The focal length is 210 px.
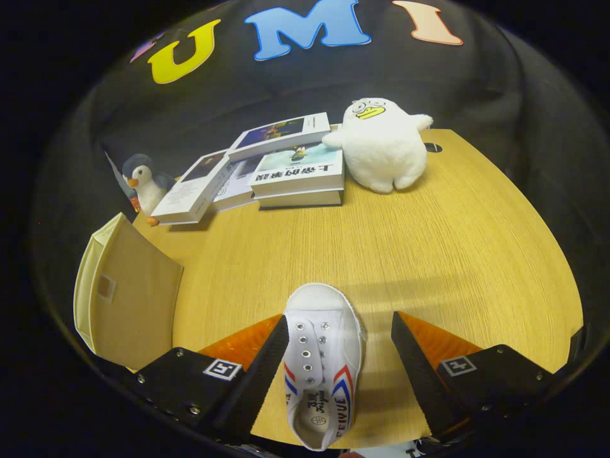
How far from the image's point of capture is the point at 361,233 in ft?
0.994

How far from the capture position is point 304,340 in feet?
0.597

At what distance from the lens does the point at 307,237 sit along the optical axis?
1.073 ft

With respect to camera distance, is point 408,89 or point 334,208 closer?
point 334,208

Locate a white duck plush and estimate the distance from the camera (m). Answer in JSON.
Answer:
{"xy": [384, 143], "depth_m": 0.279}

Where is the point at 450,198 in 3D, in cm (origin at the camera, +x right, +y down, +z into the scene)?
(24.7, -6.4, 29.4)

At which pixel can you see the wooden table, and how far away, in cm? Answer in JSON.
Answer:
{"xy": [434, 254], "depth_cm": 24.1}

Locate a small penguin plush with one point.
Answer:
(142, 181)

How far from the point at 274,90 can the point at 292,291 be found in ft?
2.163

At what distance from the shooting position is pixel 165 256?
0.318 metres

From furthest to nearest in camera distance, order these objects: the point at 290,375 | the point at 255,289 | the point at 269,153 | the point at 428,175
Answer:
1. the point at 269,153
2. the point at 428,175
3. the point at 255,289
4. the point at 290,375

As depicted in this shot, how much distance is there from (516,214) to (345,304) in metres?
0.353

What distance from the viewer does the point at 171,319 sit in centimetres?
28.5

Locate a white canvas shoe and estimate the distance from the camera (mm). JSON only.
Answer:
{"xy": [321, 362], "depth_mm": 161}

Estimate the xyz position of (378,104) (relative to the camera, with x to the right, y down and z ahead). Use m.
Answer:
(0.115, -0.253, 0.285)

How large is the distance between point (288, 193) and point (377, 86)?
0.496 meters

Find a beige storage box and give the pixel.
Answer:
[126,299]

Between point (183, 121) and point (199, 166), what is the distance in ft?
1.042

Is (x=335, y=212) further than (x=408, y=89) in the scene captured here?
No

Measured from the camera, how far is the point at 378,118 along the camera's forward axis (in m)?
0.276

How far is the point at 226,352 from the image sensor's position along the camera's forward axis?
90 millimetres

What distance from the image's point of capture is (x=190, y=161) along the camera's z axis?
73.8 centimetres
